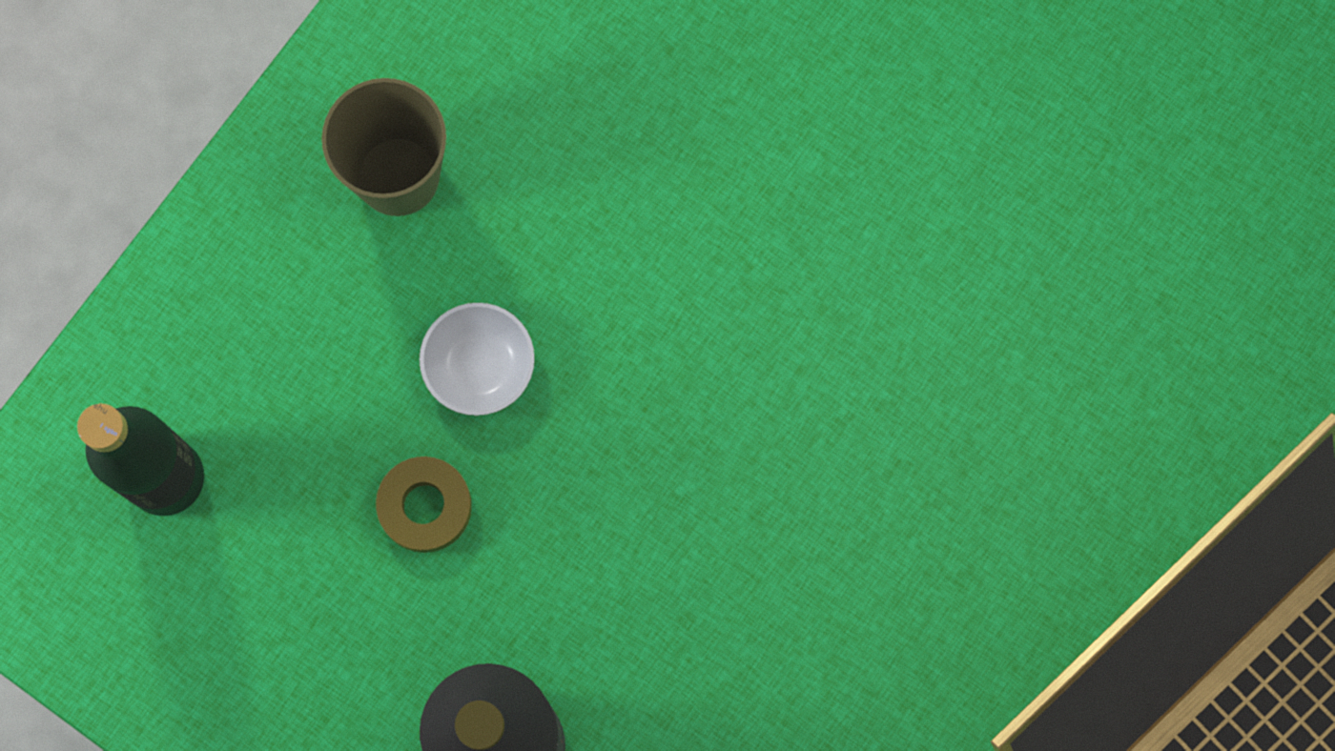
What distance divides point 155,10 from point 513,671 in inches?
57.11

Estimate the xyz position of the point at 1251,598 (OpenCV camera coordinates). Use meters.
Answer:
(0.424, 0.162, 1.835)

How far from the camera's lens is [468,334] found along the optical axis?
1.930 metres

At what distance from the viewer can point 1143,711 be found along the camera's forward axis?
6.010 ft

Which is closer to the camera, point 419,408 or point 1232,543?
point 1232,543

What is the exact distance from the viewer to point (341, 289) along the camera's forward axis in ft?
6.370

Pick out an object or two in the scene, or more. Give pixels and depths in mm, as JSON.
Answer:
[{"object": "bottle", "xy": [141, 458], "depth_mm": 1747}]

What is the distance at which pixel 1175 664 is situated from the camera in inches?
71.44

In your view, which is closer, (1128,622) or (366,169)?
(1128,622)

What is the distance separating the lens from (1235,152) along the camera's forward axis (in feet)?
6.456

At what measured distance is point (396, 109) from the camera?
1906 millimetres

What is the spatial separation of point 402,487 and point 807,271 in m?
0.351

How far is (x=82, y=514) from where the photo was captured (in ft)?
6.258

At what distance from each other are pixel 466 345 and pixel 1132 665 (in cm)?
55.5

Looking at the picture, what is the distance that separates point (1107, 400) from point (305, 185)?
2.097ft

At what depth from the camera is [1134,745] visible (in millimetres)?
1867

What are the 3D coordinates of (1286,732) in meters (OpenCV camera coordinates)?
(0.459, 0.265, 1.872)
